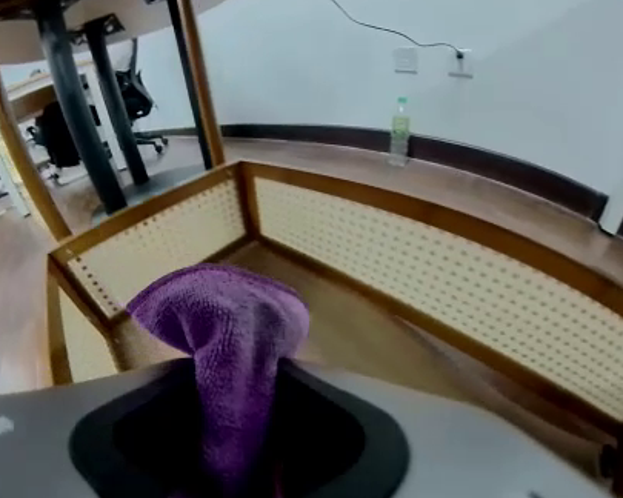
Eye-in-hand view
1. distance from camera to the bottle at (400, 129)? No need to be exact. Use a full sentence.
From the lens, the bottle at (400, 129) is about 75 centimetres away.
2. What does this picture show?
A gripper holds a purple cloth over a wooden-framed piece with woven-looking panels, in a room with a bottle by the wall and office chairs in the background.
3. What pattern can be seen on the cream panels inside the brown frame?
They have a regular grid of small holes or dots, like woven cane.
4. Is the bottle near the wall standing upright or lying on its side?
Standing upright
